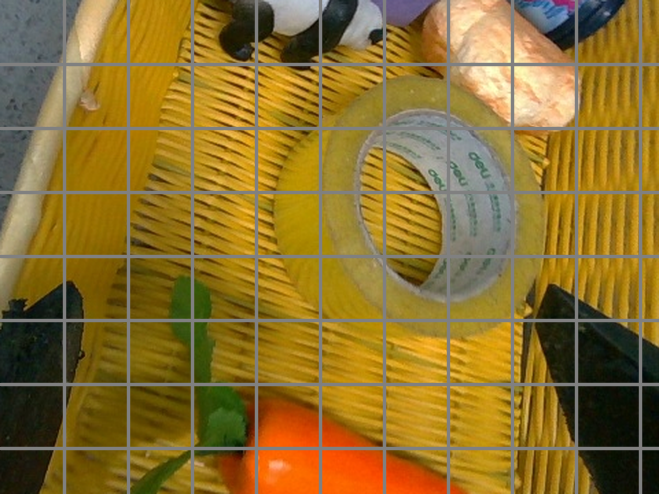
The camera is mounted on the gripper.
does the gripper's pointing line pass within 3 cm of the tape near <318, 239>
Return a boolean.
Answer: false
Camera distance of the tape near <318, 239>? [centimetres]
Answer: 21.2 cm
